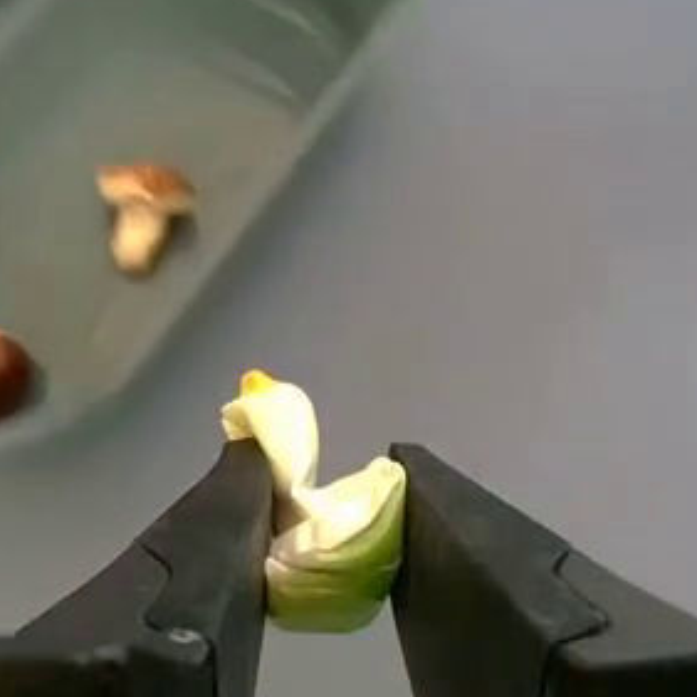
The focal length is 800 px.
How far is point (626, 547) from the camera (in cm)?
22.8
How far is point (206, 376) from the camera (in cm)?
24.3
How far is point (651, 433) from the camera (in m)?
0.238
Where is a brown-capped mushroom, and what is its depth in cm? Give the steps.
Location: (149, 196)
Edges: (141, 164), (160, 254)
Size in pixels = √((160 - 141)² + (254 - 164)²) = 92 px
True size ≈ 2.7 cm
Depth = focal length · true size / size in pixels = 800 · 2.7 / 92 = 23.5 cm
